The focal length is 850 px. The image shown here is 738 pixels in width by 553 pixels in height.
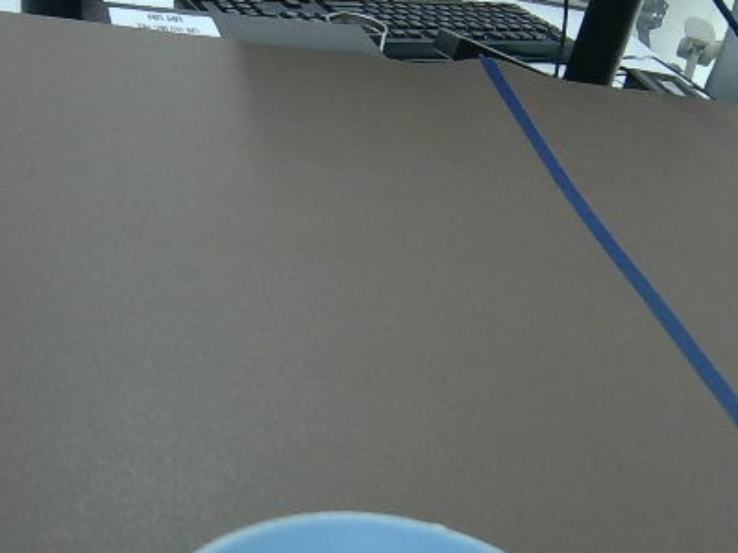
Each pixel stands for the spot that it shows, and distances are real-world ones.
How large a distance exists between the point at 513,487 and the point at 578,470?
26 mm

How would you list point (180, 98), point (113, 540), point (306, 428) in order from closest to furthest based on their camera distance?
point (113, 540), point (306, 428), point (180, 98)

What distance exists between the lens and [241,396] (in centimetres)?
27.2

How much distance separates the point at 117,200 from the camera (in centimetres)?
35.3

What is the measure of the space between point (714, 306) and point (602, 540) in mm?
168

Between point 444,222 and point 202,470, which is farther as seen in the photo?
point 444,222

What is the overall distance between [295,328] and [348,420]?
0.159 ft

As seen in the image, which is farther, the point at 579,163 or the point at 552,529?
the point at 579,163

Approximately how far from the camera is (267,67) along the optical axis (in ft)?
1.674

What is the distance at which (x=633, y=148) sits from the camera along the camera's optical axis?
0.522 metres

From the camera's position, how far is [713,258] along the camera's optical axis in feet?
1.395

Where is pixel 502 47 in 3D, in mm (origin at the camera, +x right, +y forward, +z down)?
(141, 943, -245)

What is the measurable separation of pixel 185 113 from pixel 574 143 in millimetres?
224

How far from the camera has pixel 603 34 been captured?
66.2cm

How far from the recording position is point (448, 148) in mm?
466

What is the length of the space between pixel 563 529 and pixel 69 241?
0.205 m

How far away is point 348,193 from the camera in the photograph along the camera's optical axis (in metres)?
0.402

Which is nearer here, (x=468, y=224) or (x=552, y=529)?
(x=552, y=529)

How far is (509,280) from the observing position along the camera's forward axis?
0.368m

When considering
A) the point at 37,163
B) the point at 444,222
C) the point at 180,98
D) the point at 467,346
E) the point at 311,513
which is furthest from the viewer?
the point at 180,98

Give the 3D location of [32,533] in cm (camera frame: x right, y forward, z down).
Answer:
(-8.7, 21.2, 6.6)

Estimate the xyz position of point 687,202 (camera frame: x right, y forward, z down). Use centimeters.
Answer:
(16.9, 47.2, -3.9)

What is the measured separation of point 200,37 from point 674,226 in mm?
297
